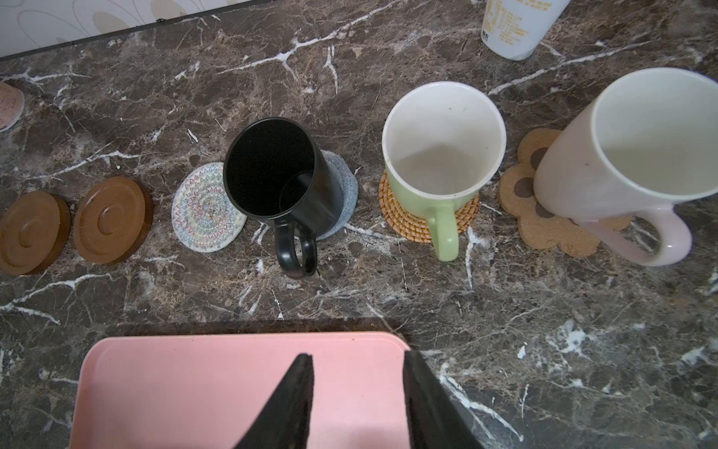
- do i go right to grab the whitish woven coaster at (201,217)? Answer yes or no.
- No
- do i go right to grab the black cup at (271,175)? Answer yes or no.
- No
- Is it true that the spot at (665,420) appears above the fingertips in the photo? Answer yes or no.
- No
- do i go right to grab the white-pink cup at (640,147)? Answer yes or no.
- Yes
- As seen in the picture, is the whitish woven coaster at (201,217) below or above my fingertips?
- Above
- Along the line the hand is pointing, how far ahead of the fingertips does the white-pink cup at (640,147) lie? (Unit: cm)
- Roughly 14.0 centimetres
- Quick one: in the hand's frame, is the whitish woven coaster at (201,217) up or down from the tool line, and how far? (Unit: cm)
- 4.6 centimetres down
